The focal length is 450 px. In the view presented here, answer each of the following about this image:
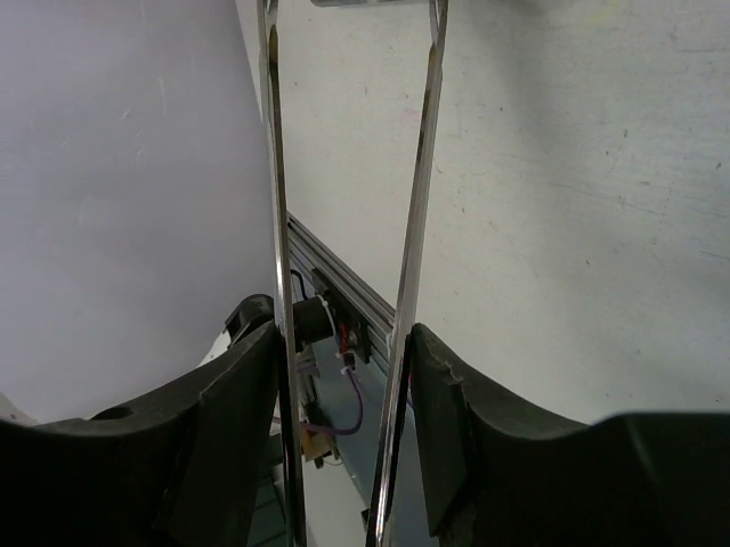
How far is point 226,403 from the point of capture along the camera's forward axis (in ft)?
0.288

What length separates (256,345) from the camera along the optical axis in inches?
4.62

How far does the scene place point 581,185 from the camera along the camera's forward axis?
19.3cm

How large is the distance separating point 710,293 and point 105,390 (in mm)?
981

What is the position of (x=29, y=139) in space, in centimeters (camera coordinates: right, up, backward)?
(-51.6, 21.6, -67.7)

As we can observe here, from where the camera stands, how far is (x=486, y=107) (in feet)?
0.765

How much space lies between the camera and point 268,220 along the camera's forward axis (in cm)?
87.1

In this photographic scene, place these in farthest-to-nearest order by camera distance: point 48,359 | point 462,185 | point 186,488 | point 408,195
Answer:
point 48,359 > point 408,195 > point 462,185 > point 186,488

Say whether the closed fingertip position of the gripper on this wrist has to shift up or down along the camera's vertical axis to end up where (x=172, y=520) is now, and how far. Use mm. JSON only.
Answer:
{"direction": "down", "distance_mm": 20}

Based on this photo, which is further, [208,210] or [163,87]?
[208,210]

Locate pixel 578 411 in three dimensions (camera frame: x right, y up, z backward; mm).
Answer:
(114, -71, -237)

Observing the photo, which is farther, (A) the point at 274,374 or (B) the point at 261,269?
(B) the point at 261,269

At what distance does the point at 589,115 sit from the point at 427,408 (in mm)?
141

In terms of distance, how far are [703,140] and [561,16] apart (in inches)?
2.97

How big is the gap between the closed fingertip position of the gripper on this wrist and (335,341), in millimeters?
608

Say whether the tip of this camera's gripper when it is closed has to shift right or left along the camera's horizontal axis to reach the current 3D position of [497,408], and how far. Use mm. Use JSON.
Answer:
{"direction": "right", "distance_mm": 30}

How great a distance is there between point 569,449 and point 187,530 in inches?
2.51

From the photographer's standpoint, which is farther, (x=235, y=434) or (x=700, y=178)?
(x=700, y=178)

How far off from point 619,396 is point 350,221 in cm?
33.6

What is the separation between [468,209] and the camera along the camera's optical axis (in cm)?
27.8

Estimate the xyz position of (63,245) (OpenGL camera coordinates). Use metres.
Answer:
(-0.511, 0.059, -0.748)

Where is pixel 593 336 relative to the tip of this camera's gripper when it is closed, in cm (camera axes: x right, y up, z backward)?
(11.5, -1.0, -6.2)

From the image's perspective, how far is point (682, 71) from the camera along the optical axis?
0.467 feet

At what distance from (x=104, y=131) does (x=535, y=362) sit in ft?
2.445

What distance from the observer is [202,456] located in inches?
2.94

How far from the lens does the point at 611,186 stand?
179mm

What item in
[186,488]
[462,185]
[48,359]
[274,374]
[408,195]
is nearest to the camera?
[186,488]
